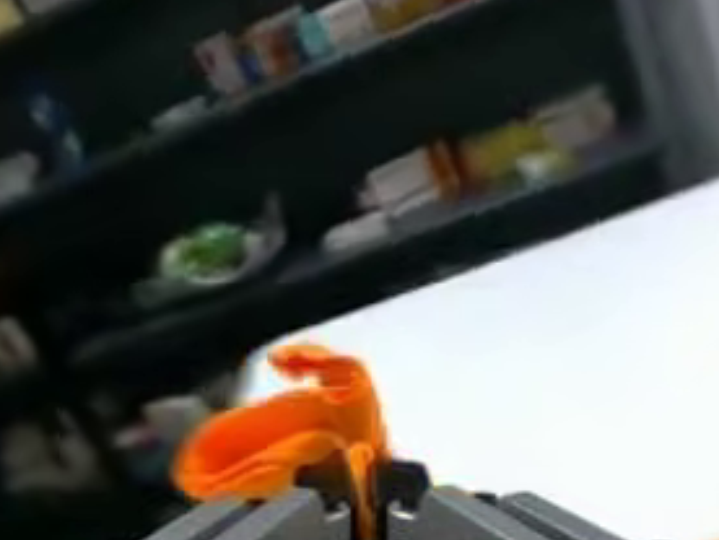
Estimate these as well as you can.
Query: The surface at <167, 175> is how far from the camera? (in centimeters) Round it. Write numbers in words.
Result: two hundred centimetres
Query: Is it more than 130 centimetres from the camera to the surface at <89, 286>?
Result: yes
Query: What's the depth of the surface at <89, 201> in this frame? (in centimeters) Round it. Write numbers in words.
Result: two hundred three centimetres
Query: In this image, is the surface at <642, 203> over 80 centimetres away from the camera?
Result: yes
